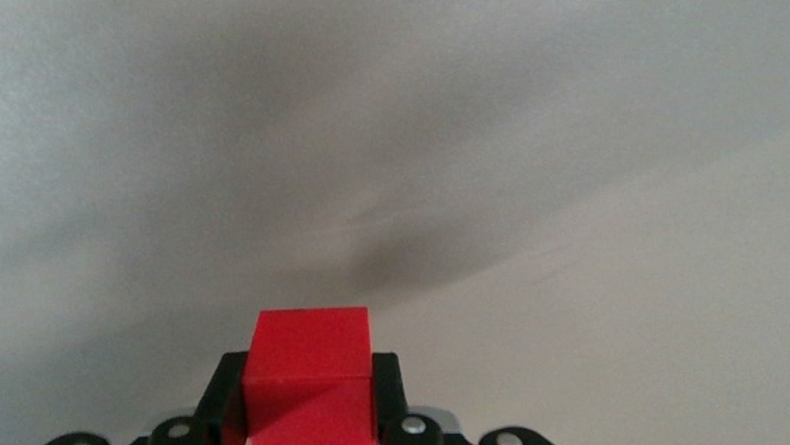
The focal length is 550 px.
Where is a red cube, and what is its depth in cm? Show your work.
Pixel: (309, 366)
Edges: (244, 396), (372, 391)
Span in pixels = √((372 − 244)² + (396 − 391)²) = 128 px
Physical span ≈ 3.4 cm
Distance from the camera = focal length × physical span / span in pixels = 550 × 3.4 / 128 = 14.6 cm
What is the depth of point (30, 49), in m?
0.177
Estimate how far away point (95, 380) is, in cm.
23.4
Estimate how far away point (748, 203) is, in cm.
21.1
